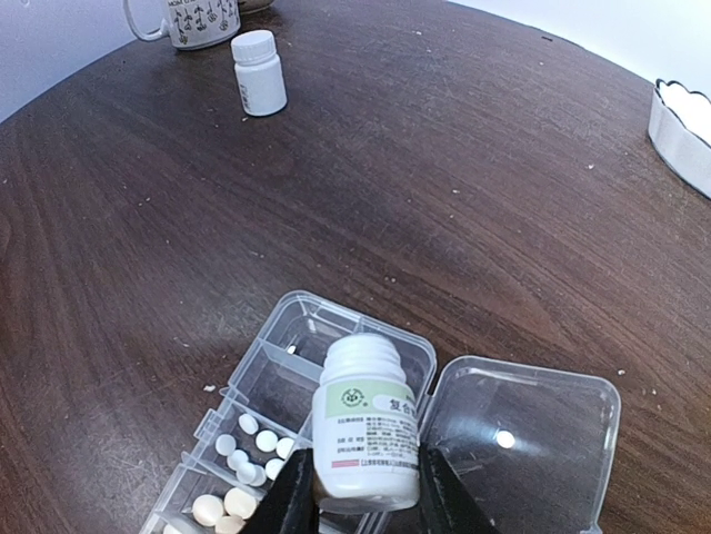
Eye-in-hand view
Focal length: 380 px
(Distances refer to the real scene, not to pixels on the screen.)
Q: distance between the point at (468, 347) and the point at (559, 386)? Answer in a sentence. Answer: Going straight from the point at (468, 347) to the point at (559, 386) covers 44 millimetres.
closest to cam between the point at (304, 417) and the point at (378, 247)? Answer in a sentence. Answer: Between the point at (304, 417) and the point at (378, 247), the one more in the foreground is the point at (304, 417).
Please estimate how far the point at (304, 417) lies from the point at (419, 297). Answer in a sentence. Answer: From the point at (304, 417) to the point at (419, 297) it is 72 millimetres.
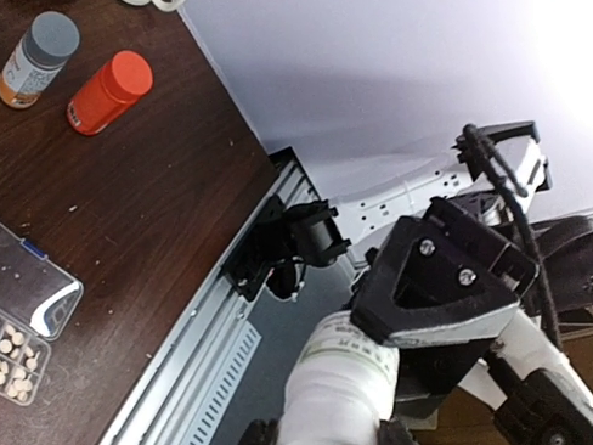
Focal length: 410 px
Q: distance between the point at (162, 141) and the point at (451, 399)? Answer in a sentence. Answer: Going straight from the point at (162, 141) to the point at (451, 399) covers 2800 millimetres.
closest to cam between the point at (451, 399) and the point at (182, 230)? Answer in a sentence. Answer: Between the point at (451, 399) and the point at (182, 230), the one more in the foreground is the point at (182, 230).
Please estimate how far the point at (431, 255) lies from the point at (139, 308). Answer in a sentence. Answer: From the point at (431, 255) to the point at (139, 308) it is 374 millimetres.
